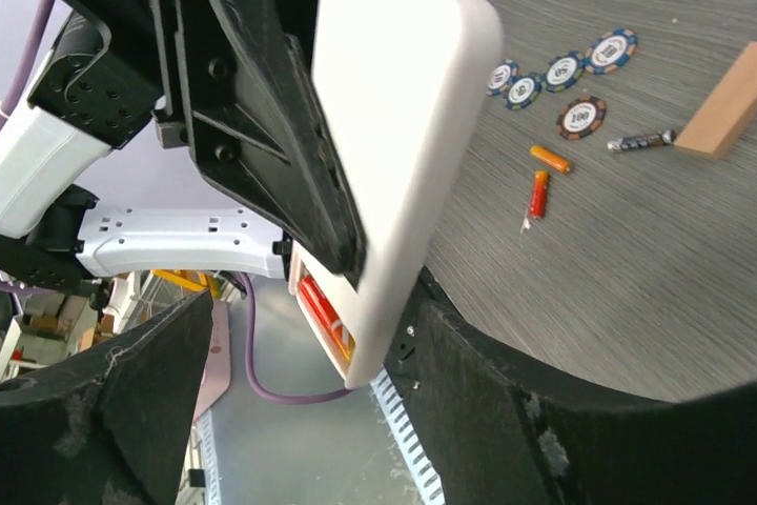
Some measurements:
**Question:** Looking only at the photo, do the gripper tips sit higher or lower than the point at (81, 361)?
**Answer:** The gripper tips are higher in the photo.

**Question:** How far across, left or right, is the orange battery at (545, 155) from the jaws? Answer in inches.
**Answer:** About 7.9 in right, I think.

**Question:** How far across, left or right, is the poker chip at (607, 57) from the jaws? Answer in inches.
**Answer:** About 9.8 in right, I think.

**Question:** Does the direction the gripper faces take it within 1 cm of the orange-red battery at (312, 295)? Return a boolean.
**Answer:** false

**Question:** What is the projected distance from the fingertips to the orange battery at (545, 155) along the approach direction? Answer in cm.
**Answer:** Estimated 23.8 cm.

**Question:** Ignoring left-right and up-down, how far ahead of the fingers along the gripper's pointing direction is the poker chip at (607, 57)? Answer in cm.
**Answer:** Around 29.5 cm to go.

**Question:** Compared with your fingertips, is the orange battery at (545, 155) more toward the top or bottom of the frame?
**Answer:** The orange battery at (545, 155) is closer to the top edge than the fingertips.

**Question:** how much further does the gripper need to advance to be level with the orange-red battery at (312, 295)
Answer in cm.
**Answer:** Approx. 2.1 cm.

